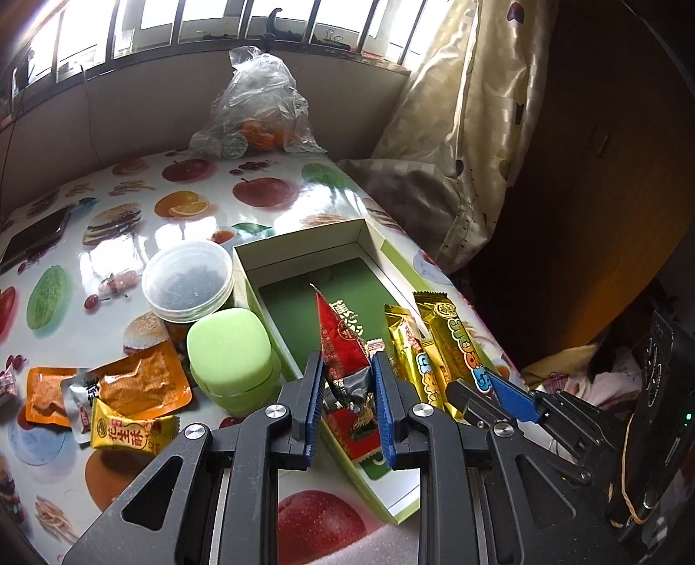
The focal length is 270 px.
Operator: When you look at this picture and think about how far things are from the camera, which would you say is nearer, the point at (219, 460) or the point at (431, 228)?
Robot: point at (219, 460)
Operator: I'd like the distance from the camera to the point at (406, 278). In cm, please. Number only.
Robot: 26.1
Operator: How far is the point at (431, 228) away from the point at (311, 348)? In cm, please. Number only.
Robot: 48.8
